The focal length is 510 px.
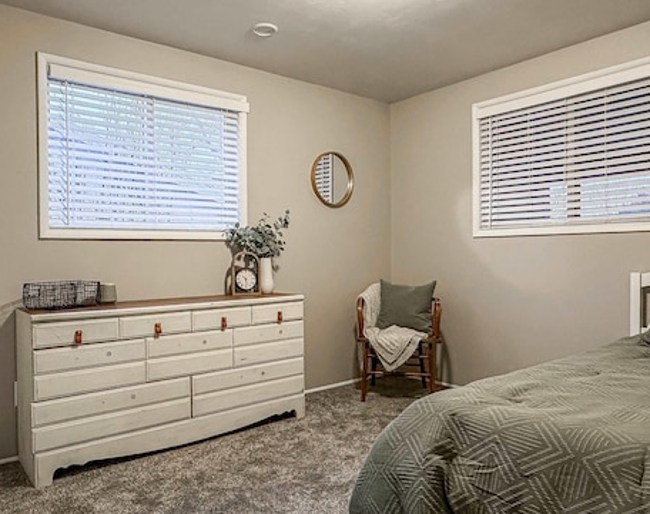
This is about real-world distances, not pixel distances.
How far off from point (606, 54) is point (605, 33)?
0.13m

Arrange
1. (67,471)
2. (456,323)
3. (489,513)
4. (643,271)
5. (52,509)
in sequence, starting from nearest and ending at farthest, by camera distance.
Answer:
(489,513) < (52,509) < (67,471) < (643,271) < (456,323)

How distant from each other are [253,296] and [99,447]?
1314 millimetres

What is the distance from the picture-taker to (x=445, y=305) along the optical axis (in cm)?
432

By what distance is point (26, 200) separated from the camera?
9.34 feet

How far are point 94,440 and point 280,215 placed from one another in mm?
2063

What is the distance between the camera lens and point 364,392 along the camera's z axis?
3.92 m

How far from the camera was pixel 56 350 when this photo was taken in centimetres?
252

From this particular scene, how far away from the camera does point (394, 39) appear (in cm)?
332

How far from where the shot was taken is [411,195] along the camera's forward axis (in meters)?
4.59

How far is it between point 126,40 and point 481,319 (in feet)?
10.7

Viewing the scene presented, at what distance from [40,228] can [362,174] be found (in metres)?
2.65

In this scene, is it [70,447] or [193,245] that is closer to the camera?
[70,447]

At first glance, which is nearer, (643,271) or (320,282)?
(643,271)

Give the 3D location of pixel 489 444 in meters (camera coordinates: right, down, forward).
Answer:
(0.47, 0.54, 1.45)

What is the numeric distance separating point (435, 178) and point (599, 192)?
4.34 ft

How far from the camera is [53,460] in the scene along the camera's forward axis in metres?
2.49

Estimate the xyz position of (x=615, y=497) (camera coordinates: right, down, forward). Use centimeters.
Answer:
(67, 56, 119)

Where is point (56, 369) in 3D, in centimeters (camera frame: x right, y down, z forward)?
(-136, 57, 251)

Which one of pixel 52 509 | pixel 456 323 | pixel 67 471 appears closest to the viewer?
pixel 52 509

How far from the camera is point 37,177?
9.47 feet

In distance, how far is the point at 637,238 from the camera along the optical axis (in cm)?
323
